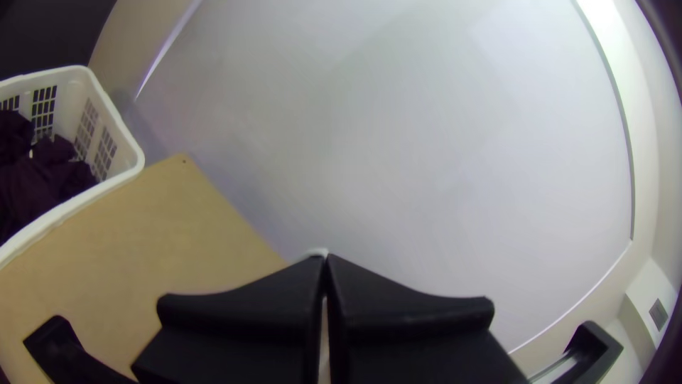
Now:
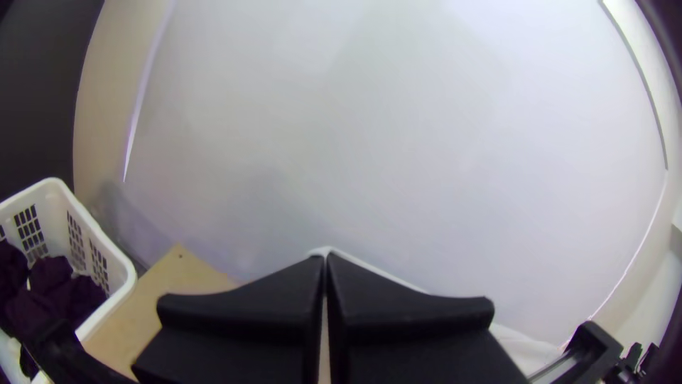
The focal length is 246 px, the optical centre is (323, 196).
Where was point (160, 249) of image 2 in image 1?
[153, 161]
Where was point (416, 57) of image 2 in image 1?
[425, 63]
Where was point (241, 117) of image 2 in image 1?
[272, 64]
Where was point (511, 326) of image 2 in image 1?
hidden
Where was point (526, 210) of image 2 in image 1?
[480, 211]
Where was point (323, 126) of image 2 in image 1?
[336, 90]
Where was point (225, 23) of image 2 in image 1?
out of view
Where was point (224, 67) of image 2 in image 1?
[271, 20]
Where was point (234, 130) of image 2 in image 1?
[263, 72]
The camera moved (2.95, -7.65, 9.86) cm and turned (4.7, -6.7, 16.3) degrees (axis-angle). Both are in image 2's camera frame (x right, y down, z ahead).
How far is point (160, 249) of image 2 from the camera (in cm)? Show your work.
Same point in image 1: (153, 161)
Lens distortion: too large to triangulate
Depth by eye ≈ 64.6 cm
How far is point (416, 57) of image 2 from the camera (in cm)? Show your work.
Same point in image 1: (425, 63)
Lens distortion: too large to triangulate
Depth by eye ≈ 36.6 cm
